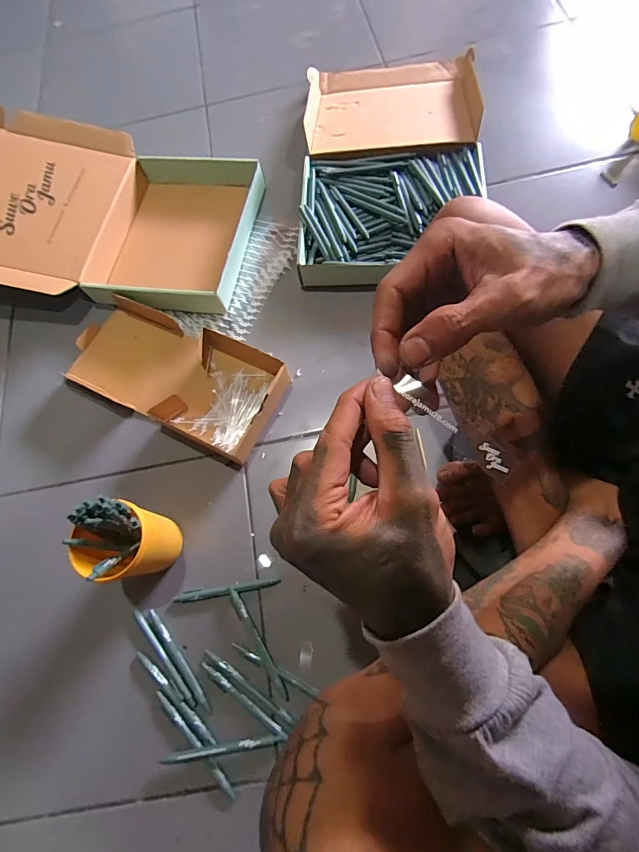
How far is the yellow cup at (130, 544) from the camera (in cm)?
50.4
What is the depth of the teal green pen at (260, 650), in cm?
50.3
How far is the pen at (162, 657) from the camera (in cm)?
50.8
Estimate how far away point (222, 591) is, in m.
0.525
